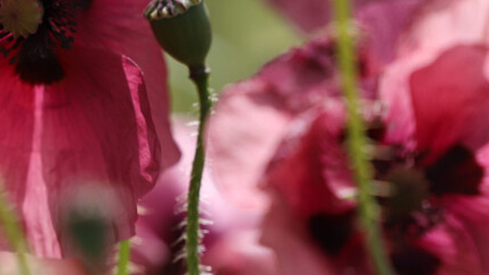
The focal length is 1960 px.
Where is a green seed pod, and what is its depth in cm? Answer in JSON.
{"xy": [182, 24], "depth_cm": 27.8}
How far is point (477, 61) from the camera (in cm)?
32.1
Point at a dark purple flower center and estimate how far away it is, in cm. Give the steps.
Pixel: (401, 211)
Opposite edges: (334, 259), (473, 157)
Size in the image = sqrt((473 - 334)^2 + (259 - 157)^2) = 172 px
Real size ≈ 3.0 cm
Depth = focal length * real size / size in the image = 1960 * 3.0 / 172 = 34.2 cm
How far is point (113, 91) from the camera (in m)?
0.311
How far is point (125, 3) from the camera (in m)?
0.322
